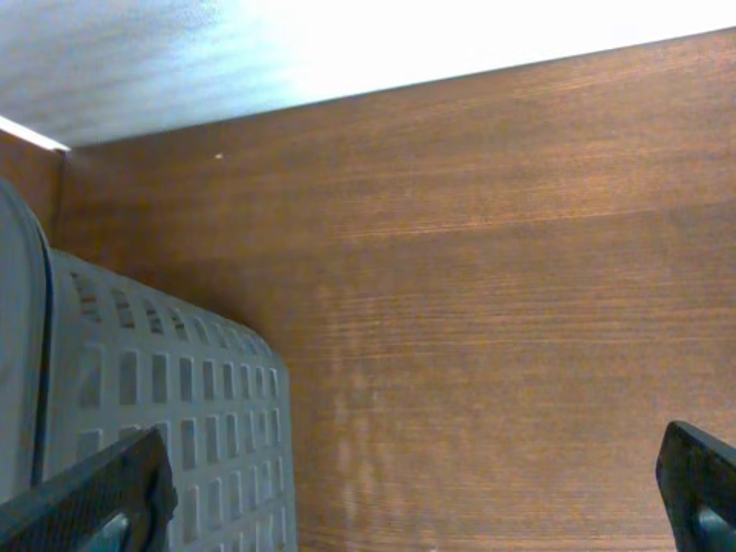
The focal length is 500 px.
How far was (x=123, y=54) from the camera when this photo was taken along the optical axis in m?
0.46

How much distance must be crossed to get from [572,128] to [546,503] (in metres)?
0.31

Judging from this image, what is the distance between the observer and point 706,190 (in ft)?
1.20

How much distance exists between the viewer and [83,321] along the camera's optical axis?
247 mm

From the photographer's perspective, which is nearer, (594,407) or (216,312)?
(594,407)

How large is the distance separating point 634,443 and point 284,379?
11.49 inches

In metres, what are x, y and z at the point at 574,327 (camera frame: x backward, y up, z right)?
(-0.383, -0.041, 0.165)

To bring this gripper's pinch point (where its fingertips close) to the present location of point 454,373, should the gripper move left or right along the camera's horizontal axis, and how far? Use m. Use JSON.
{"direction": "right", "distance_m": 0.064}

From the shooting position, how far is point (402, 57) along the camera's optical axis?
44.4 cm

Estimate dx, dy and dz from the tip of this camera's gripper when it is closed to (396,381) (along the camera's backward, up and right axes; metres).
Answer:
(-0.331, -0.056, 0.016)

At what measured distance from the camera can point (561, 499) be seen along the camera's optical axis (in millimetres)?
362

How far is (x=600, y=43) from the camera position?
0.41 metres

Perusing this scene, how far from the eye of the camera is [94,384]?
0.808 feet

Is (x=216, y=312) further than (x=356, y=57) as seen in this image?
Yes

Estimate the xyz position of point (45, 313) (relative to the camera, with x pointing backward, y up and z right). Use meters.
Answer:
(-0.218, -0.016, -0.132)

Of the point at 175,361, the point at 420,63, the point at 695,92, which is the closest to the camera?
the point at 175,361

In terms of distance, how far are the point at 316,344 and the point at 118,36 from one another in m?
0.31

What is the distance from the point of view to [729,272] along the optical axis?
350mm

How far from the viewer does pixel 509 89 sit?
1.451 feet

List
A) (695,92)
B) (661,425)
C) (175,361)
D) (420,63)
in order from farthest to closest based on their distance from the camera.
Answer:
(420,63) → (695,92) → (661,425) → (175,361)

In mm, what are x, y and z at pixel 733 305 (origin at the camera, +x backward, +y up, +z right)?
(-345, -22, 274)

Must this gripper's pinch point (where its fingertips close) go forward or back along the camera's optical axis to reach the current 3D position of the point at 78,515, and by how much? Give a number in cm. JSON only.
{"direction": "back", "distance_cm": 1.7}

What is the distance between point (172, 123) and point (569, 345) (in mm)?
471

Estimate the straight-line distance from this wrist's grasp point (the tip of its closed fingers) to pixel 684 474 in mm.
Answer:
48

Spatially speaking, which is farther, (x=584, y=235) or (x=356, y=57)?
(x=356, y=57)

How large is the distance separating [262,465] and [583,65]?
1.409 feet

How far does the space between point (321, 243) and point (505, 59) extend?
0.782ft
